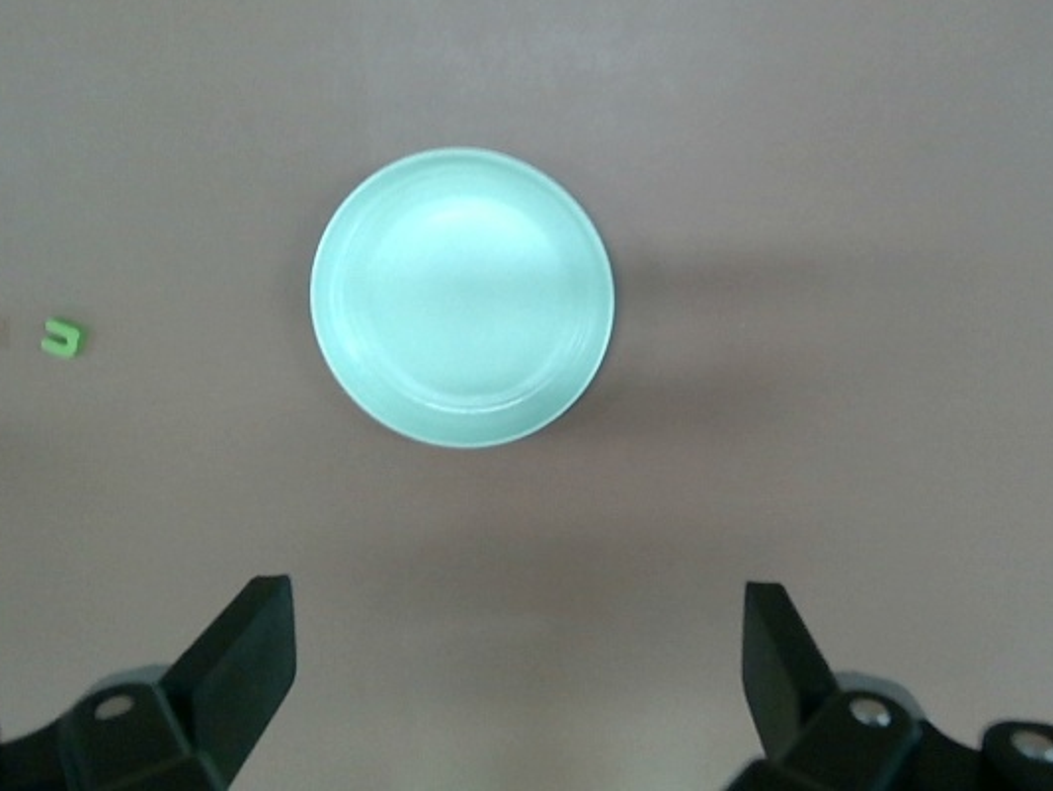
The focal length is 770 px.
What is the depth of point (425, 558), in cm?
55.9
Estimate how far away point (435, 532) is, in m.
0.56
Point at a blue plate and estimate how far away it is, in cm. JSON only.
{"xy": [463, 287], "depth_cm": 51.7}
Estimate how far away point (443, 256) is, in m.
0.51
